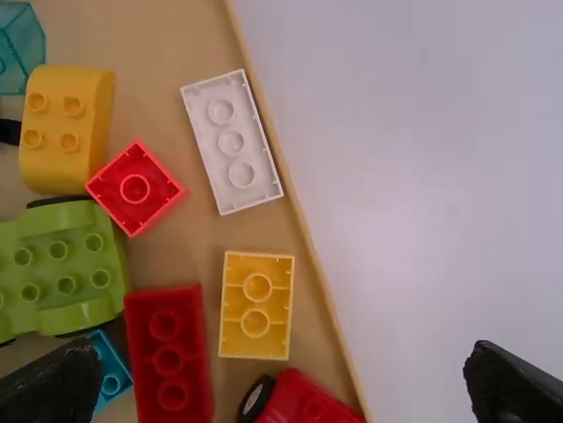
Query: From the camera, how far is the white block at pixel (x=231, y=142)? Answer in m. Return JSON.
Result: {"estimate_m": 0.184}
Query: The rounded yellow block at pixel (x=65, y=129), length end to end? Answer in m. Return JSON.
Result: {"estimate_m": 0.060}
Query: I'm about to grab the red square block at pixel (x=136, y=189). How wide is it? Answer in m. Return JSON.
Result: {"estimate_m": 0.032}
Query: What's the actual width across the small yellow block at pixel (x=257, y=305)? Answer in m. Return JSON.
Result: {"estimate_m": 0.032}
